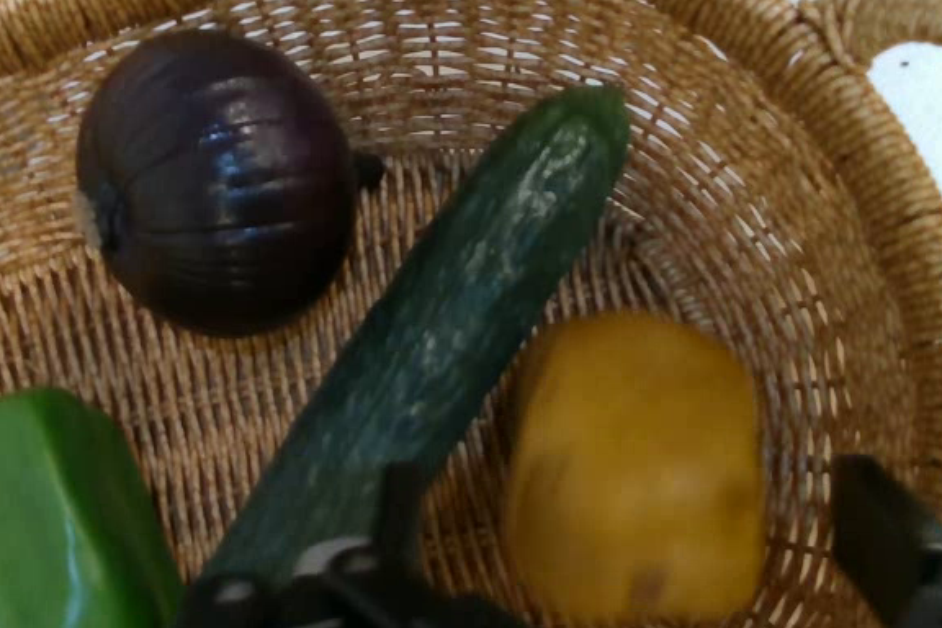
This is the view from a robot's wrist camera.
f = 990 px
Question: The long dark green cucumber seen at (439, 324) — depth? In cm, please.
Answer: 25.2 cm.

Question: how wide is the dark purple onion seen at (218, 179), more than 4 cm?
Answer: Yes.

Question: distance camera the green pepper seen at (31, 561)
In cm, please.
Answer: 23.7 cm.

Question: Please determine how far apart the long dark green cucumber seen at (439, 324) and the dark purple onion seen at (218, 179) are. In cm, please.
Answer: 6.5 cm.

